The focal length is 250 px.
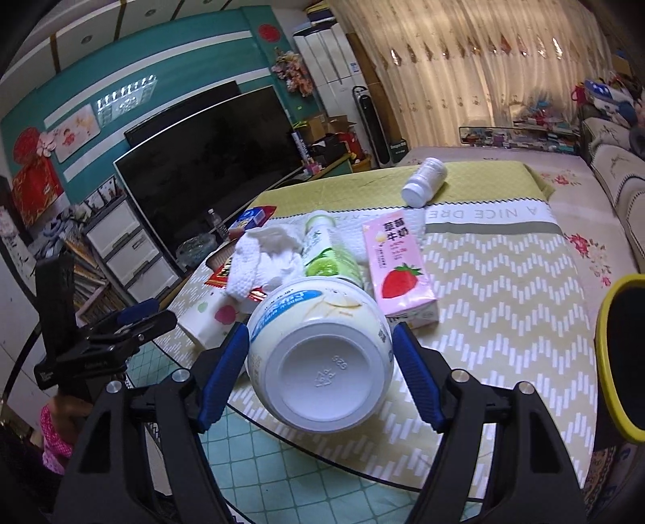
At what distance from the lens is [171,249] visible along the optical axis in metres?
1.474

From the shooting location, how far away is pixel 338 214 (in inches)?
16.61

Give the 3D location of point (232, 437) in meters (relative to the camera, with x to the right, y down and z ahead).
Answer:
(-0.082, 0.161, 0.178)

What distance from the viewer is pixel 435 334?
18.9cm

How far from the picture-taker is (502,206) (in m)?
0.267

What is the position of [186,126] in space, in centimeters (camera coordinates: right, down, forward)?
(-95.6, -98.3, 138.4)

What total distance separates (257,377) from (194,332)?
179 millimetres

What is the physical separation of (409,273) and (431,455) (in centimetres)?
14.7

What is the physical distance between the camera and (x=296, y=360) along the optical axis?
90 mm

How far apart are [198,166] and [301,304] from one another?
181.9 cm

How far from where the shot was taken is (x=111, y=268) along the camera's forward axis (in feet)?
3.470

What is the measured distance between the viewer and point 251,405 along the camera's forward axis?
200 mm

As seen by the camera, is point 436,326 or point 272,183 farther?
point 272,183

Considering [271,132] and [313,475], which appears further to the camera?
[271,132]

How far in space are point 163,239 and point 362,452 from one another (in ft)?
5.624

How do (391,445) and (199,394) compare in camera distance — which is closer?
(199,394)

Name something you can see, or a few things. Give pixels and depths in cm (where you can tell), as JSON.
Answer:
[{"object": "white pill bottle", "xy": [425, 181], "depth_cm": 32.9}, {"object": "pink strawberry milk box", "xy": [397, 262], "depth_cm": 21.5}, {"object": "yellow-rimmed bin", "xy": [621, 355]}, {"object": "green bottle", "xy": [327, 254], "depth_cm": 24.5}, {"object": "white pudding tub", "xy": [323, 359], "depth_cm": 9.1}]

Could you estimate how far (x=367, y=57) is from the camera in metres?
2.018
